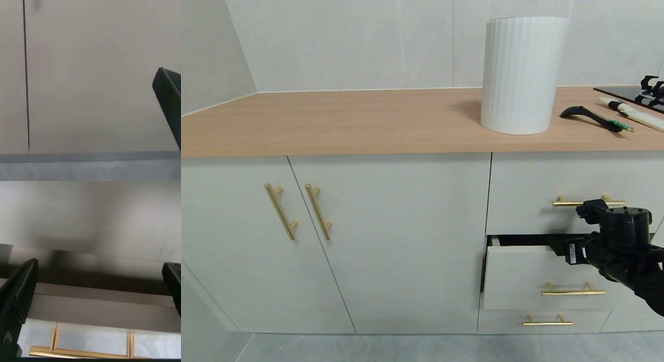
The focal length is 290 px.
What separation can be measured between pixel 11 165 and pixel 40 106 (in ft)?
0.906

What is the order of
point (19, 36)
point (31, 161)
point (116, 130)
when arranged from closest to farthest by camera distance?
1. point (19, 36)
2. point (116, 130)
3. point (31, 161)

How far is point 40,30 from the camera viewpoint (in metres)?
0.447

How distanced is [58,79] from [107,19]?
13.2cm

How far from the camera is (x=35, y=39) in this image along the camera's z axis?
456 millimetres

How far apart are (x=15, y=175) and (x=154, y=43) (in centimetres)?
47.1

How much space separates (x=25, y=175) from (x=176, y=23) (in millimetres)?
501

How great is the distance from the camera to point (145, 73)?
550 millimetres

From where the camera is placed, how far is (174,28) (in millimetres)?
497

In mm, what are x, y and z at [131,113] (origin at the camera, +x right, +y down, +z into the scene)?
(77, 46, 613)

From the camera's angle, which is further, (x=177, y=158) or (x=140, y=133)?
(x=177, y=158)

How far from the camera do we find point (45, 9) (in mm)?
426

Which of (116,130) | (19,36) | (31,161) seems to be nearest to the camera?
(19,36)

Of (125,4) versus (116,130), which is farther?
(116,130)

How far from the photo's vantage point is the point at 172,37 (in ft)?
1.668

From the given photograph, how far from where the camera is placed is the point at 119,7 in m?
0.451

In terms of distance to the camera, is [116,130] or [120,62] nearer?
[120,62]

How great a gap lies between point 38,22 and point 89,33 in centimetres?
8.4

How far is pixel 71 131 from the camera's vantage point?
0.621 meters

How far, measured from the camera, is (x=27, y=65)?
1.591ft

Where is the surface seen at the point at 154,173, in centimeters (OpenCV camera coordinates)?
(16.0, 21.5, 80.1)

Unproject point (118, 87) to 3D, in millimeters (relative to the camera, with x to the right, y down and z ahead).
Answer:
(48, -5, 559)

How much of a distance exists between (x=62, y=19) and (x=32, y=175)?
1.483 ft
